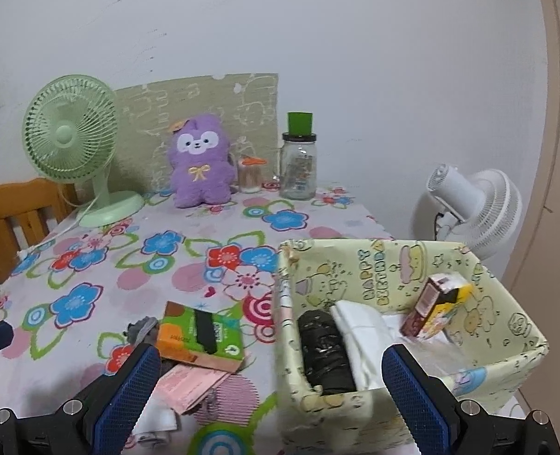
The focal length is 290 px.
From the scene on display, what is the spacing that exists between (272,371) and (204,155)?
0.463 m

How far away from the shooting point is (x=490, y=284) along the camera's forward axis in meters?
0.200

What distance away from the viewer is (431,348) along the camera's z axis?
0.232 meters

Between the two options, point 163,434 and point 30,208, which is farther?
point 30,208

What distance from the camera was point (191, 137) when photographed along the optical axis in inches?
22.93

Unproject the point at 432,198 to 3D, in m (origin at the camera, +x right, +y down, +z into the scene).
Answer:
(0.491, -0.107, 0.828)

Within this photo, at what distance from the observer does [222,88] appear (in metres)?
0.616

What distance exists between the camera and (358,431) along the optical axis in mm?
117

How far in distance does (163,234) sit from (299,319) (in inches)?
12.88

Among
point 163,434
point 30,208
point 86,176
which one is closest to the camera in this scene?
point 163,434

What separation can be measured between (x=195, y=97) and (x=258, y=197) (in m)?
0.292

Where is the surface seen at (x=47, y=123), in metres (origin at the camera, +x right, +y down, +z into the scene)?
(-0.413, -0.211, 0.367)

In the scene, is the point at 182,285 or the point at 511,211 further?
the point at 511,211

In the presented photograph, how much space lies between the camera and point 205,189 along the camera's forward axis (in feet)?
1.869

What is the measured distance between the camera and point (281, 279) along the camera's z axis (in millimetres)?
195

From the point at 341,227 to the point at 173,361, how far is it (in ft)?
1.202

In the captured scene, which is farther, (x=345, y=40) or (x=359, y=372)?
(x=345, y=40)

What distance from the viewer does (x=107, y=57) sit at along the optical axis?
51.8cm

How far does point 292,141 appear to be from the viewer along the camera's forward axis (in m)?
0.563

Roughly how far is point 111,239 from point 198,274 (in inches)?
8.96

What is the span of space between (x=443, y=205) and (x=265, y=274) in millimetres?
575

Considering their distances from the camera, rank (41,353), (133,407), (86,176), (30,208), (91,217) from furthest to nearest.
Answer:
(30,208)
(91,217)
(86,176)
(41,353)
(133,407)

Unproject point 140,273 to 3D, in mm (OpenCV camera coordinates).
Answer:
(-198, 60, 366)
